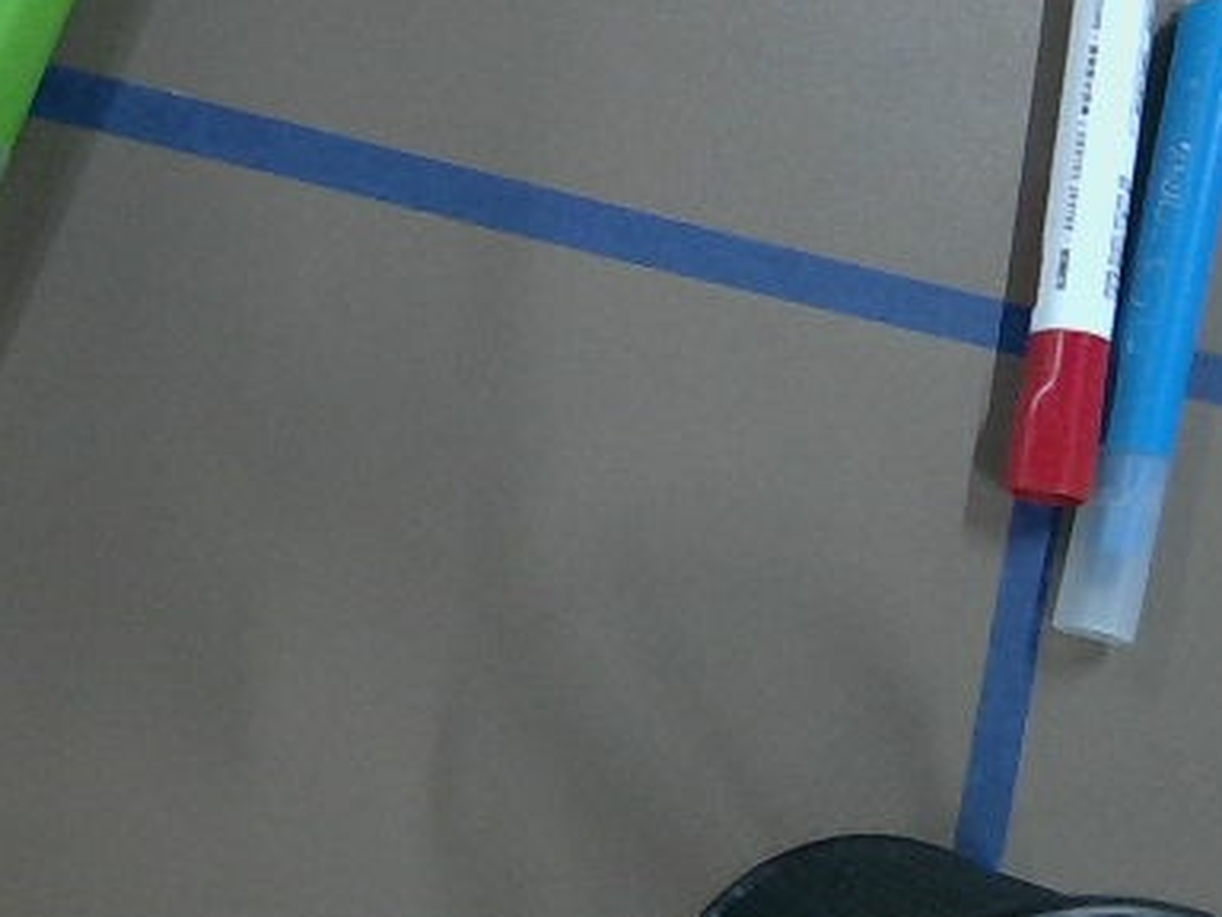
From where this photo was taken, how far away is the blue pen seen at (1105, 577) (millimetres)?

About 276 mm.

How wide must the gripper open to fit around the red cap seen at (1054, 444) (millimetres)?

About 15 mm.

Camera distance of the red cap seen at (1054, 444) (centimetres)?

About 27.4 cm.

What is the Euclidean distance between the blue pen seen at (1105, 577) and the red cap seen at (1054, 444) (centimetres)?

About 2.7 cm.

